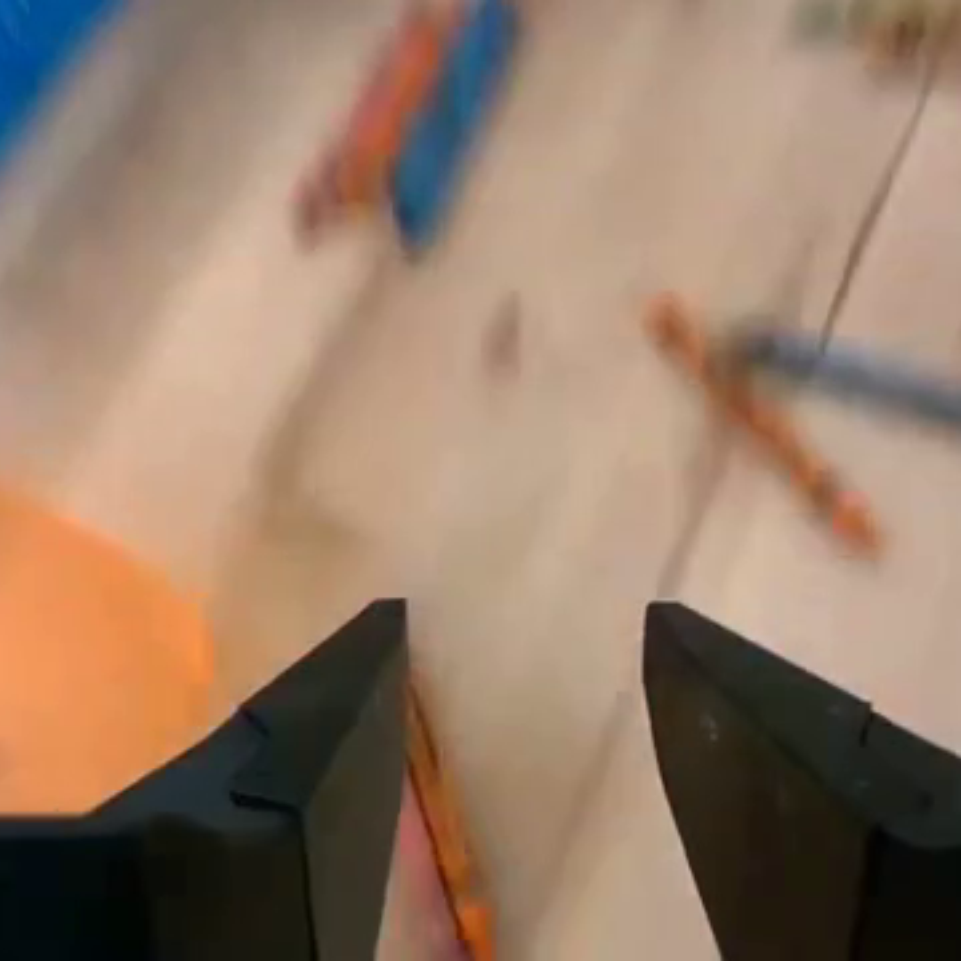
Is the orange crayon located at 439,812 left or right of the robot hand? Left
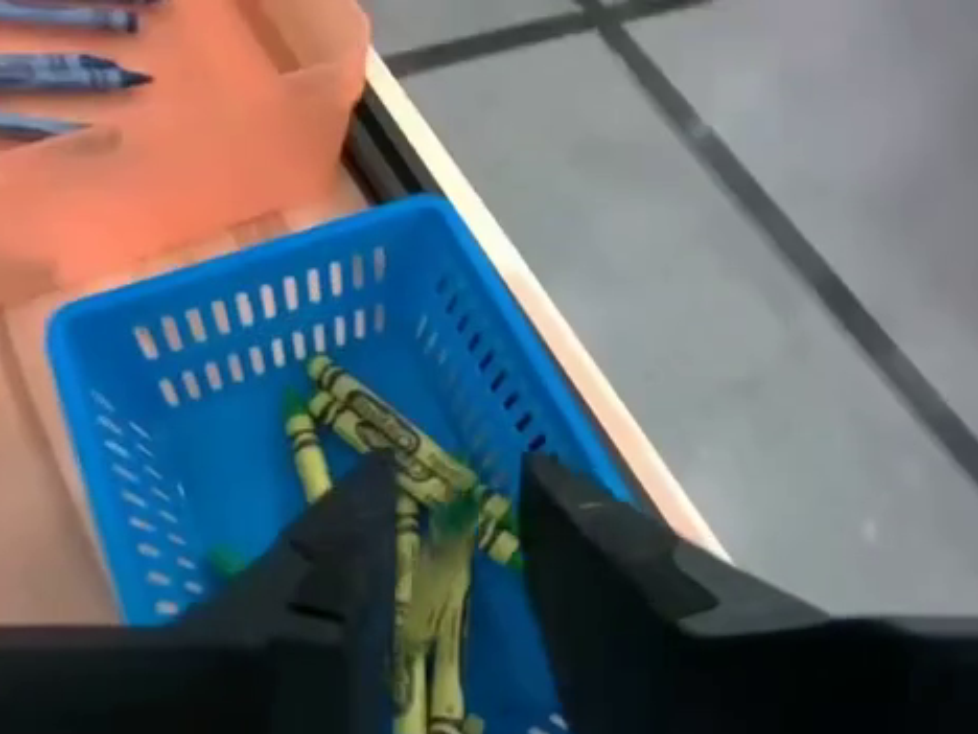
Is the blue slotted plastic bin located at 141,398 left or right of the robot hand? Left
